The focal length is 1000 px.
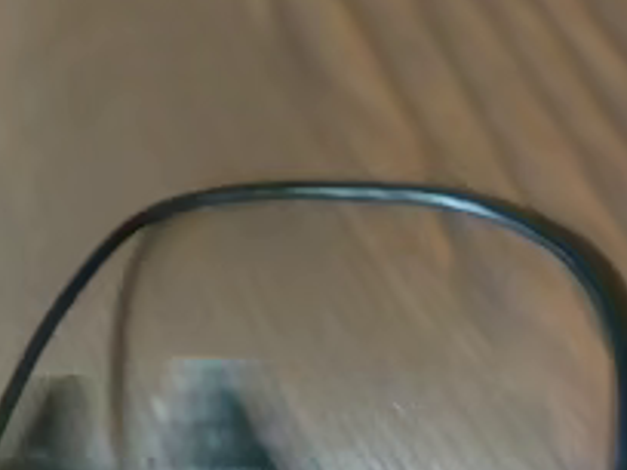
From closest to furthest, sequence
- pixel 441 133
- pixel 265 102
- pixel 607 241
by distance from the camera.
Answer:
pixel 607 241 < pixel 441 133 < pixel 265 102

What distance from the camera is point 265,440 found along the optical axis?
0.802ft

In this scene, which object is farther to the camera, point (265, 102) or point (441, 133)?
point (265, 102)

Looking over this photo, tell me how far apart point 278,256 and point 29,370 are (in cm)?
7.9

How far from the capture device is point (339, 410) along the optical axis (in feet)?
0.79

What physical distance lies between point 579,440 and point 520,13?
0.10m

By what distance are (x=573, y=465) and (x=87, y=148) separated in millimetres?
153

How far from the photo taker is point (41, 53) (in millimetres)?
308

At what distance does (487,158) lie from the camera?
0.24 metres

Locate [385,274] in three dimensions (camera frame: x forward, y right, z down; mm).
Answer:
(245, 16, 9)

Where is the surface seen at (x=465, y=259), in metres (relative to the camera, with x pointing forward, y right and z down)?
(0.239, 0.033, 0.005)

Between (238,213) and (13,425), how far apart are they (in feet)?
0.28

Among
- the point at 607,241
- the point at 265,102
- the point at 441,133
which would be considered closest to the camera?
the point at 607,241

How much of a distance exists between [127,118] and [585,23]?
4.93 inches

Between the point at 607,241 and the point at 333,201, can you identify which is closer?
the point at 607,241

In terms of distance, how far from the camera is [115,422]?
261 mm

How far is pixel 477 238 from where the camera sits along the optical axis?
239 mm

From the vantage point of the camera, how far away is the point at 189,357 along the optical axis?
25.8cm

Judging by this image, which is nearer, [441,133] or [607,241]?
[607,241]

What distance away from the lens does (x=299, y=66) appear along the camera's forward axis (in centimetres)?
27.0

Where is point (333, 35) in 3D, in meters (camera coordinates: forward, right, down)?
(0.269, 0.005, -0.053)

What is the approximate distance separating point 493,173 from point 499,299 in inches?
1.16

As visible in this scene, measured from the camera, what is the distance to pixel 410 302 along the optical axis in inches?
9.48
